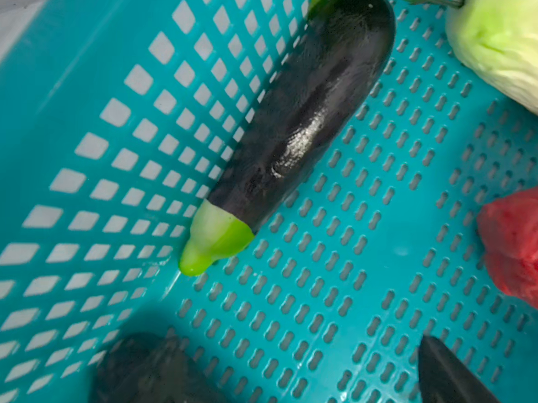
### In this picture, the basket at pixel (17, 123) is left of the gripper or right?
left

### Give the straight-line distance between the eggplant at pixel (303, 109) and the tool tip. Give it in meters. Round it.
around 0.09 m

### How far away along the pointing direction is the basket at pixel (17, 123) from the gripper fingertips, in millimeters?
around 5 mm

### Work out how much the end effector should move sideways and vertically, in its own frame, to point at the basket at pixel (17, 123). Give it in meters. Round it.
0.06 m left and 0.07 m up

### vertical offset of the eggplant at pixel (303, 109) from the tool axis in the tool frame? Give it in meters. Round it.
0.05 m up

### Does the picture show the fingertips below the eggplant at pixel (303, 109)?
yes

